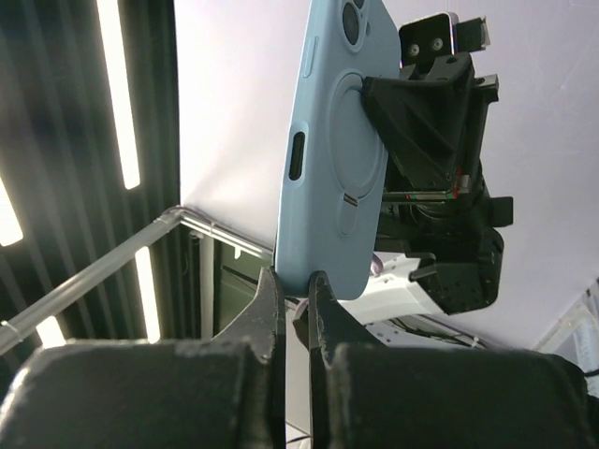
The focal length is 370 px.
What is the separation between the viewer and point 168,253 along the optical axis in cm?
314.6

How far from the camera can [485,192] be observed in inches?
11.35

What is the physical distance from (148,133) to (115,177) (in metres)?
0.358

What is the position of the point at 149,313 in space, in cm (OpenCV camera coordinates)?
(-130.8, 72.6, 309.9)

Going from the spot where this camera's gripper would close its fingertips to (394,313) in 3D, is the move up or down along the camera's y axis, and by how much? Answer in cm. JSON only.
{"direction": "down", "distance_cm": 7.5}

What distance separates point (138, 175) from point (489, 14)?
2.197m

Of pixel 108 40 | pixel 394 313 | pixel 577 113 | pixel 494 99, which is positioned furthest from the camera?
pixel 108 40

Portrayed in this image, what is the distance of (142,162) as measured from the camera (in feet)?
7.824

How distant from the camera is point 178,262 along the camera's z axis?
3.264 m

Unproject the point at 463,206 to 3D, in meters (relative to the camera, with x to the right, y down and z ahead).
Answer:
(0.120, -0.017, 0.272)

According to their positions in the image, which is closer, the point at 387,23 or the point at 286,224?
the point at 286,224

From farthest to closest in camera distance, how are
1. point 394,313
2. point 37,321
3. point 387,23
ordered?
point 37,321, point 394,313, point 387,23

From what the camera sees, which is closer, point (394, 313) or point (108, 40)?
point (394, 313)

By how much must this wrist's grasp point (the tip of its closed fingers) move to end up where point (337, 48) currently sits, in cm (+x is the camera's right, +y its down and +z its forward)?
(1.6, -9.7, 0.7)

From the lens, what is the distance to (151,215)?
8.809 feet

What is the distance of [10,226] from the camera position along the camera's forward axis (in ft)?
5.447

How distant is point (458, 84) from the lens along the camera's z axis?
22.2 cm

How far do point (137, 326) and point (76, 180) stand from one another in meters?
1.666

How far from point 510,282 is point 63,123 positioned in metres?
1.977

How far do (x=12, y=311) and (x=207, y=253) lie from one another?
163.5 cm

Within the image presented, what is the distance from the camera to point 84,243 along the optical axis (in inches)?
85.72

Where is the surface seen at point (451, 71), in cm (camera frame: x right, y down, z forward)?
(9.1, -9.6, 22.3)

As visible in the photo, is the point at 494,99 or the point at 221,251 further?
the point at 221,251

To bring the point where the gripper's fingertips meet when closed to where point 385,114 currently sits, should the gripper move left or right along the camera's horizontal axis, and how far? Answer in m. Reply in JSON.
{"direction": "right", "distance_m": 0.041}

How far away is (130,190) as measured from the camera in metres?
2.367

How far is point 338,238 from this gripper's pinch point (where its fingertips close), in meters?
0.027

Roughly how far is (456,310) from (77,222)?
7.315 ft
